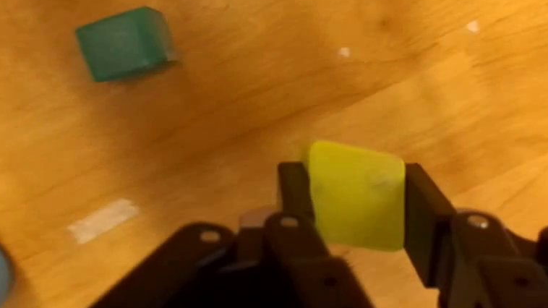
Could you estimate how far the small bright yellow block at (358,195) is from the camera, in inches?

The small bright yellow block at (358,195) sits about 6.4 in away.

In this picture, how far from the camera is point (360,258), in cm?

Around 32.1 cm.

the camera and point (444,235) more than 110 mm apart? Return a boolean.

true

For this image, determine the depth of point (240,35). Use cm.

Somewhere near 29.6 cm.

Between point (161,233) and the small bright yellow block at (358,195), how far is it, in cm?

Close to 17.9 cm.

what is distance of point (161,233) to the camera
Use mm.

Somewhere near 313 mm.

